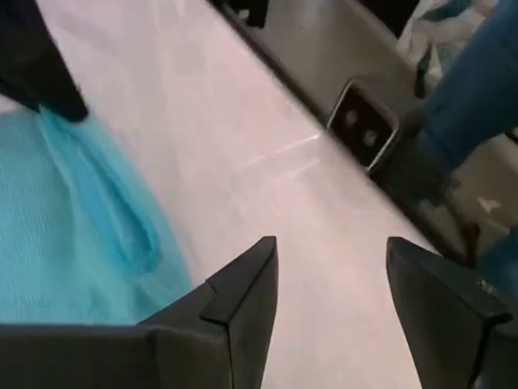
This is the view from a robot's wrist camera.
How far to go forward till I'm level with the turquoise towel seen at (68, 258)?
4 centimeters
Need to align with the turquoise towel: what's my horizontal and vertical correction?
Left: 12 centimeters, then down: 3 centimeters
